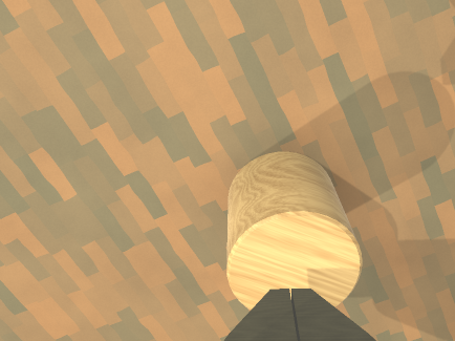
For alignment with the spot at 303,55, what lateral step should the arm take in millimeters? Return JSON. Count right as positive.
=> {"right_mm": 10}
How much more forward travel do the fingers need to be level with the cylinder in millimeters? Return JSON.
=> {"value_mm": 26}
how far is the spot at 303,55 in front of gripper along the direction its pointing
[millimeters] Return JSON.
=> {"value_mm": 78}
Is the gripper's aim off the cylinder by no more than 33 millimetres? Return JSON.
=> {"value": true}
